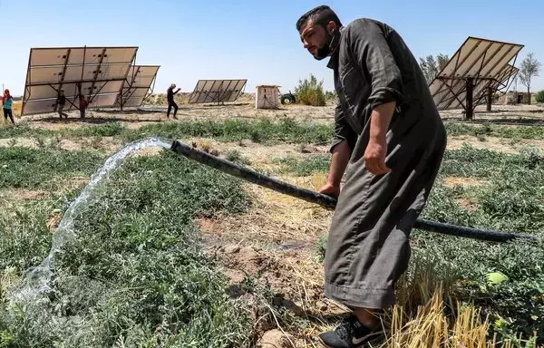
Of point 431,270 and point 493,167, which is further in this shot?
point 493,167

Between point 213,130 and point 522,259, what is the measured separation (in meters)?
10.7

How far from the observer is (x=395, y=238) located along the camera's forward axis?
2.24 metres

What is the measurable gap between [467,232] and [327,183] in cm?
88

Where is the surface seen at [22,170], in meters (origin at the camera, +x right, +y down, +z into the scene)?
(-3.38, -0.04, 6.93)

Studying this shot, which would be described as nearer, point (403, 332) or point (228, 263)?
point (403, 332)

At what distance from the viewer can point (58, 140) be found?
10.4 metres

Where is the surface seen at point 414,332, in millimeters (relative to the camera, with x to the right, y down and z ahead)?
(626, 694, 2246)

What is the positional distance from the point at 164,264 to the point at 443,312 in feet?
4.84

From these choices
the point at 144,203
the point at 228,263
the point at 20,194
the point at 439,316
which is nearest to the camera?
the point at 439,316

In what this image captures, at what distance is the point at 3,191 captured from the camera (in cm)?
592

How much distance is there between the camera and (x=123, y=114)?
22219mm

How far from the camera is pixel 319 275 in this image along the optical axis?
3328 mm

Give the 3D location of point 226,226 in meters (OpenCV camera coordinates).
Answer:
(-0.40, 0.46, 4.48)

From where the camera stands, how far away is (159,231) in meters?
3.44

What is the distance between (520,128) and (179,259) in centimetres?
1326

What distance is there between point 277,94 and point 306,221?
76.6ft

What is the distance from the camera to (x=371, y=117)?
7.30 feet

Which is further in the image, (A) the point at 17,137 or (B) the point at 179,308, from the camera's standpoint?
(A) the point at 17,137

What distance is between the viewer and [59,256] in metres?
3.08

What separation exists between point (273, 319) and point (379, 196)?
888mm

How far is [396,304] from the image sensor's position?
2404 mm

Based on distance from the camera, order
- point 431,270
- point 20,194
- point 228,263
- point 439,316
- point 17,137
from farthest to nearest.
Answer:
point 17,137
point 20,194
point 228,263
point 431,270
point 439,316
